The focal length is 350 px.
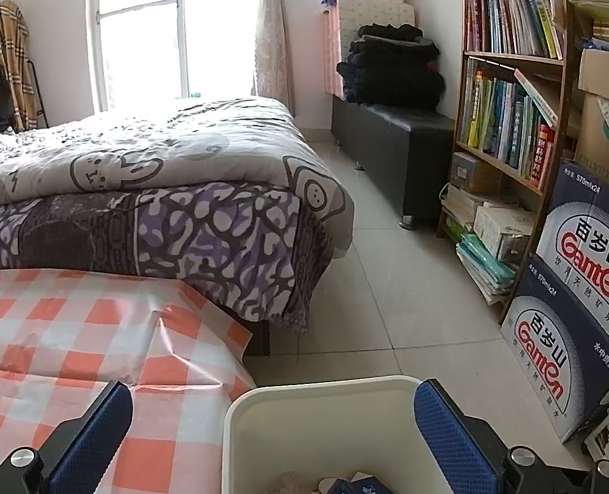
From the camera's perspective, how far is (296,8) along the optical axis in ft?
6.599

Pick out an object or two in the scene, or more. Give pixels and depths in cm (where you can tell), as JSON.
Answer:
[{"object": "bookshelf", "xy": [513, 66], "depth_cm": 76.5}, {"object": "white bin", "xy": [242, 484]}]

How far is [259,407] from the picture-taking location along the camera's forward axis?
1.079 feet

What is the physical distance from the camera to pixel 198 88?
7.645 feet

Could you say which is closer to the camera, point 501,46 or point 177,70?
point 501,46

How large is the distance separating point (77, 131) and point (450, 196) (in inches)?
59.28

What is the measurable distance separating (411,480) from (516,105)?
3.034 ft

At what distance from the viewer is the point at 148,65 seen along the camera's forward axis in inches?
86.02

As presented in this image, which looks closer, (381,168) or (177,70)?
(381,168)

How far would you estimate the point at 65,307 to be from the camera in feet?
1.395

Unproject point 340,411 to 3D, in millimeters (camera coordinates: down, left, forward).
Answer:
(176, -42, 346)

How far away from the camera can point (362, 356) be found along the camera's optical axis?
0.725 metres

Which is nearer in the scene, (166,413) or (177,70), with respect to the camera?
(166,413)

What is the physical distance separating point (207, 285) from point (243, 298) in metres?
0.068

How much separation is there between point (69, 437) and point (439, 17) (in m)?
2.029

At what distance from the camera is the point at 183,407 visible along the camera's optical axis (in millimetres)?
309

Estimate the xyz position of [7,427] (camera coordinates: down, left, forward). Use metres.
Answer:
(0.192, 0.332, 0.243)

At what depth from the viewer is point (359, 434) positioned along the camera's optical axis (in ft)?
1.185
